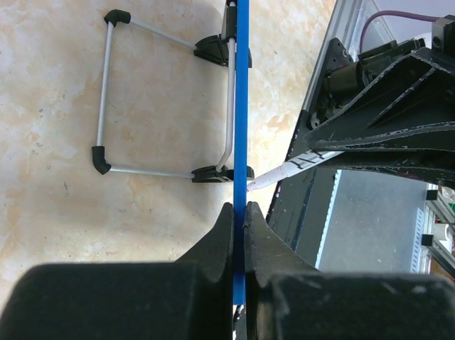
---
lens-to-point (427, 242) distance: 73.3 cm
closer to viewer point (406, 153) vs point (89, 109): point (406, 153)
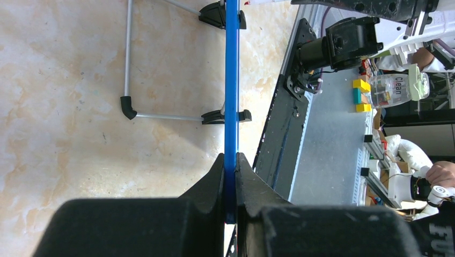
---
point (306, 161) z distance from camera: 52.4 cm
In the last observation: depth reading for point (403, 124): 401.4 cm
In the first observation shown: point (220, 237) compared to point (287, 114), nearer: point (220, 237)
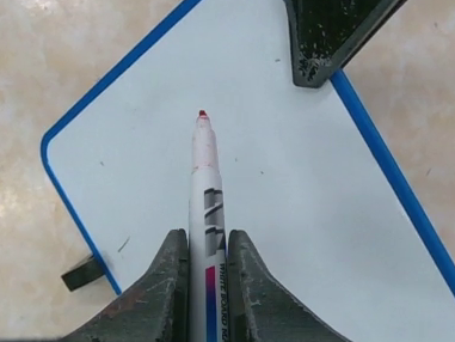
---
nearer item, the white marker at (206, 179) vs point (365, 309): the white marker at (206, 179)
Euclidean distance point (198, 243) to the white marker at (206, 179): 2.9 cm
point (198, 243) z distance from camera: 12.8 cm
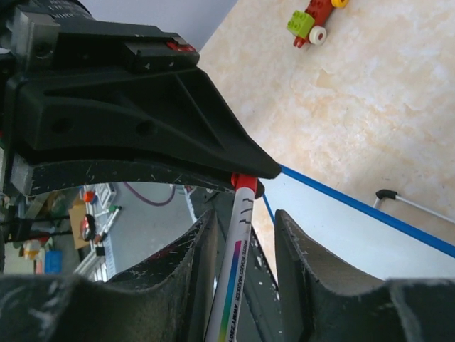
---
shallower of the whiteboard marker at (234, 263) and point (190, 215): the whiteboard marker at (234, 263)
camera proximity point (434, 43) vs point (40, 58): point (40, 58)
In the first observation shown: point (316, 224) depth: 46.9 cm
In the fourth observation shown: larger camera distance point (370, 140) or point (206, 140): point (370, 140)
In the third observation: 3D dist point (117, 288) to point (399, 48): 29.9 cm
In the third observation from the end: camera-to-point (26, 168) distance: 19.3 cm
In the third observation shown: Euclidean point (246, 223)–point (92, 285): 15.1 cm
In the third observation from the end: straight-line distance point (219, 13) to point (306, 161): 36.0 cm
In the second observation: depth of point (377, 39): 40.7 cm
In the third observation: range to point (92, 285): 36.5 cm
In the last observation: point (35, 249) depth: 355.3 cm
